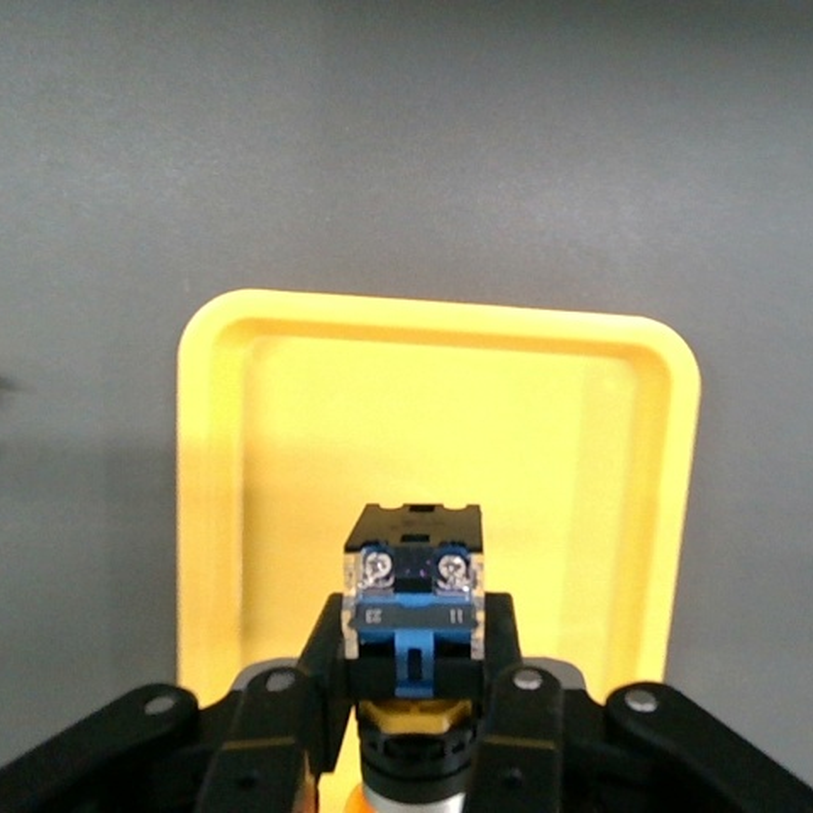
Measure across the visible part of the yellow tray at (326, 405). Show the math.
Physical size ~ 26.7 cm
Opposite edges: (178, 496), (685, 496)
Apparent size = 685 - 178 = 507 px
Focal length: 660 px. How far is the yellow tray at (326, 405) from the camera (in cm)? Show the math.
Depth = focal length * physical size / apparent size = 660 * 26.7 / 507 = 34.8 cm
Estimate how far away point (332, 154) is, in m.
0.344
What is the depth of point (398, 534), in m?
0.142
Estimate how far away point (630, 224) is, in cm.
35.4
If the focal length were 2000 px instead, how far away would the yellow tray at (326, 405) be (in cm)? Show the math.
Depth = focal length * physical size / apparent size = 2000 * 26.7 / 507 = 105.3 cm
